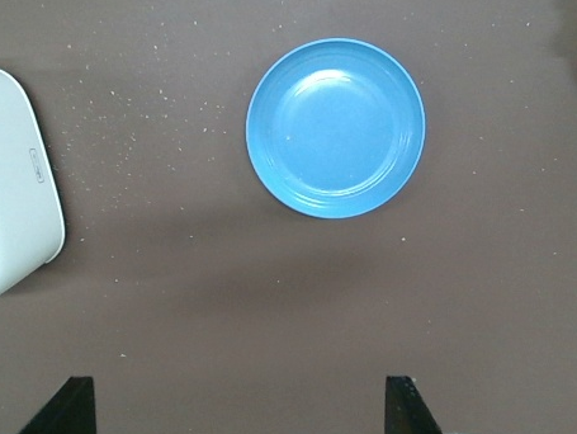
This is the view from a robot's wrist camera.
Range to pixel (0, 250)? around 430 millimeters
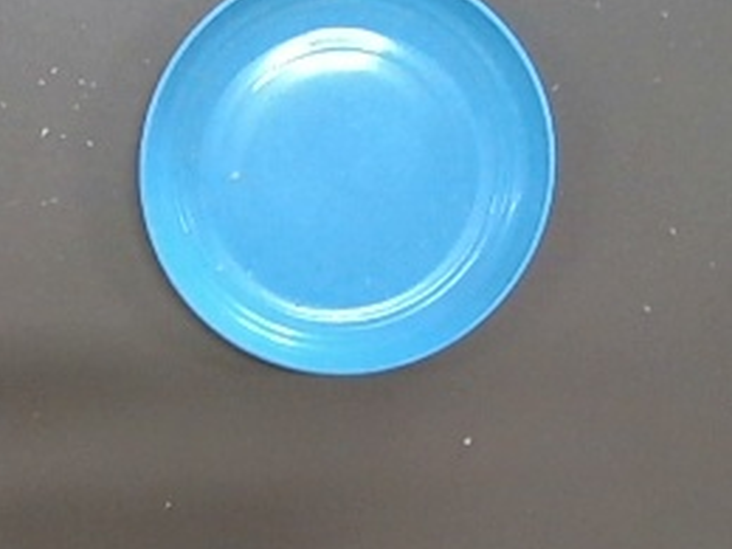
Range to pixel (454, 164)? around 550 millimeters
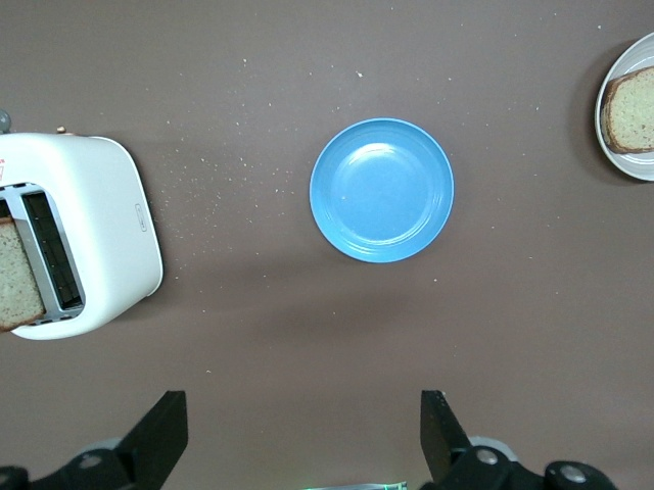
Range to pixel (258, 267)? around 586 millimeters
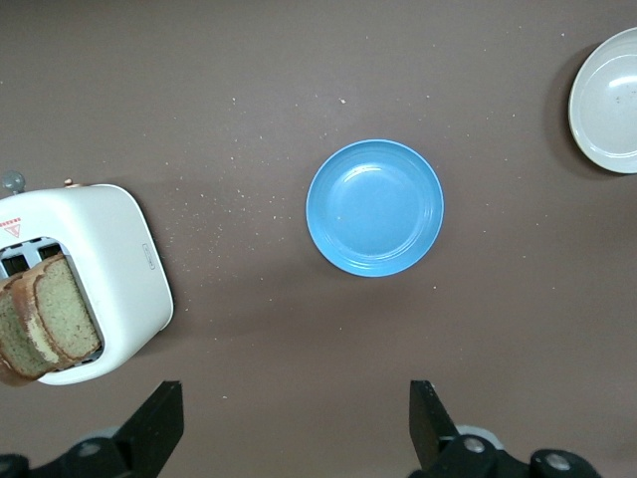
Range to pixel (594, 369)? around 630 millimeters
